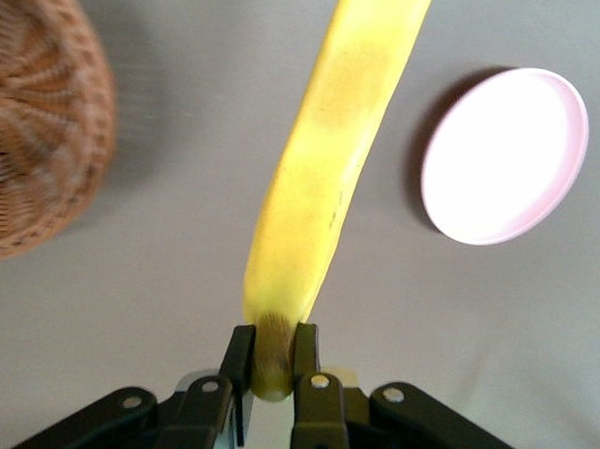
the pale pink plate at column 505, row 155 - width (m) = 0.199
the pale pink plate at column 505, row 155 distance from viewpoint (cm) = 47.1
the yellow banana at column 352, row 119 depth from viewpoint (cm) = 13.7
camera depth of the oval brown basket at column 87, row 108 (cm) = 28.5
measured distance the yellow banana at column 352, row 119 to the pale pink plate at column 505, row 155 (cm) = 39.1
